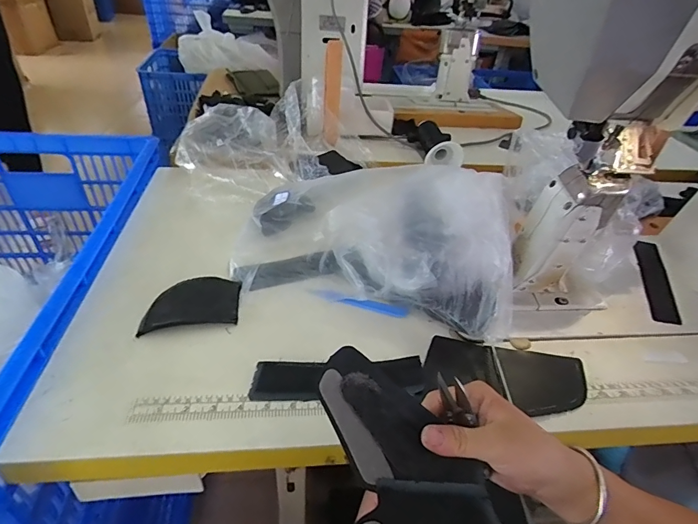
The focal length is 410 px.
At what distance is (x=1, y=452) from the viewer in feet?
1.169

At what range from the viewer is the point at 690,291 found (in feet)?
1.841

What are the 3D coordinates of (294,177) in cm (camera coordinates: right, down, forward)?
(-9.0, -13.8, 67.8)

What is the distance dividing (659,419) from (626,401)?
0.032 m

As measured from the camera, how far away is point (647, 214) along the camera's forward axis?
0.670 meters

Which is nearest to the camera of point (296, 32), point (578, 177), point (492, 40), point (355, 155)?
point (578, 177)

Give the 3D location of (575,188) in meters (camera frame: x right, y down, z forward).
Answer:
(0.241, -0.078, 0.441)

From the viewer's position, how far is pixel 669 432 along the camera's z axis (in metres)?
0.433

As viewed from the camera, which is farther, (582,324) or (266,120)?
(266,120)

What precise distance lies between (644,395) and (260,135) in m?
0.687

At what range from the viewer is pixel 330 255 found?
0.555 m

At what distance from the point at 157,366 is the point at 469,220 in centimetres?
37.0

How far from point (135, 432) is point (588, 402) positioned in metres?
0.452

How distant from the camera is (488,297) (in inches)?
17.34

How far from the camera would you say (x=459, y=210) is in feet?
1.539

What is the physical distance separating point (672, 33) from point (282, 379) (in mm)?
426

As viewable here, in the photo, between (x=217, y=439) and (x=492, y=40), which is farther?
(x=492, y=40)

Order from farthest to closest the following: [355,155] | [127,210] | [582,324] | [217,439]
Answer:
[355,155], [127,210], [582,324], [217,439]

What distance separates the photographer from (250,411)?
0.405 meters

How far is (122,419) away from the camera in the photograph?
38.7 cm

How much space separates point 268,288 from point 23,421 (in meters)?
0.270

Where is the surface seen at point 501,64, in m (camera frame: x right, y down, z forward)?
(0.778, -1.008, 2.111)

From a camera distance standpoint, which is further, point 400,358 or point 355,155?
point 355,155
